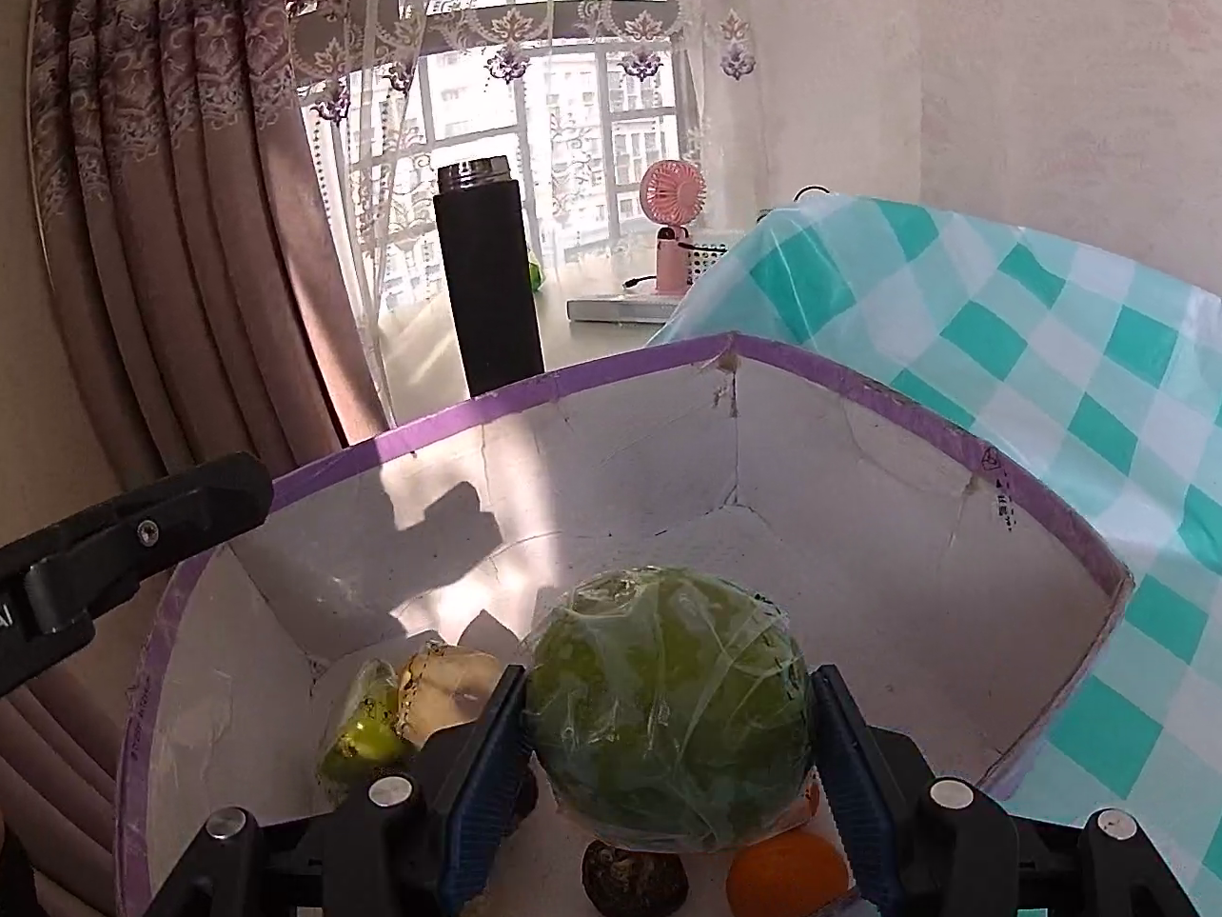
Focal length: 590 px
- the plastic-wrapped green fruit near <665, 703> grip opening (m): 0.05
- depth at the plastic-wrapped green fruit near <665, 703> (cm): 9
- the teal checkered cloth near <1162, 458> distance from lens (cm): 33
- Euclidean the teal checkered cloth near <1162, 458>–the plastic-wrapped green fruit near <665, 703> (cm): 45
